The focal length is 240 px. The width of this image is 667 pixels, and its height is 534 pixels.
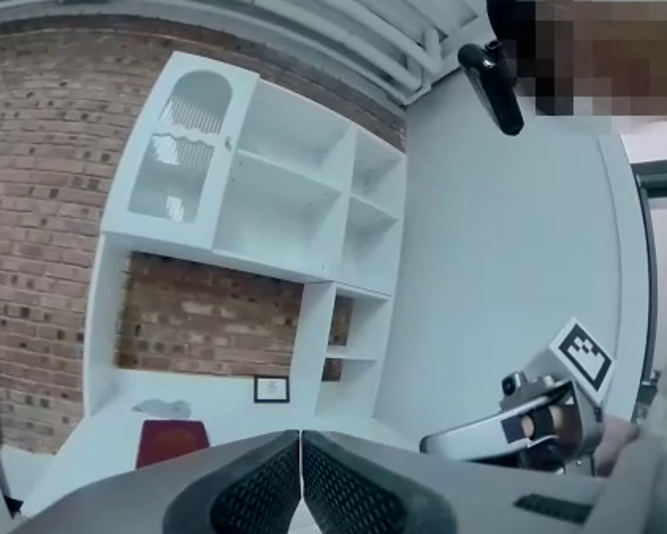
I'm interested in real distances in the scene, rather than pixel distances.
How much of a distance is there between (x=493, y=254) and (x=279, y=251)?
3.005 ft

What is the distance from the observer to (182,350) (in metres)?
0.77

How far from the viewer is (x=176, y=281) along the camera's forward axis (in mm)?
793

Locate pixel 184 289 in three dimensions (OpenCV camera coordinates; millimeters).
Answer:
(-567, 69, 806)

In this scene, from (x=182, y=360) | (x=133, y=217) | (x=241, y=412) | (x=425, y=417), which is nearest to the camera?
(x=133, y=217)

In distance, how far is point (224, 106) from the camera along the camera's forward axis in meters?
0.66

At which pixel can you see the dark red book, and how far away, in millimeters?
(170, 439), 364 millimeters

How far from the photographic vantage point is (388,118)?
1.57 meters

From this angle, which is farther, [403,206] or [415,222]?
[415,222]

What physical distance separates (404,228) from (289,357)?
992 millimetres

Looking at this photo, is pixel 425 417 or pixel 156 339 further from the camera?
pixel 425 417

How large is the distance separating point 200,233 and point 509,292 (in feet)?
3.69

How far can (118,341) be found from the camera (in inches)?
25.20

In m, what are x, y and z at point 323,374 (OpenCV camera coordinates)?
(-0.037, 0.526, 1.093)

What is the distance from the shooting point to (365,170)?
119.5cm

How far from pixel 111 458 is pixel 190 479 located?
1.845 feet

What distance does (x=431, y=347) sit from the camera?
3.573 feet

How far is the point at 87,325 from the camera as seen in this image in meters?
0.40
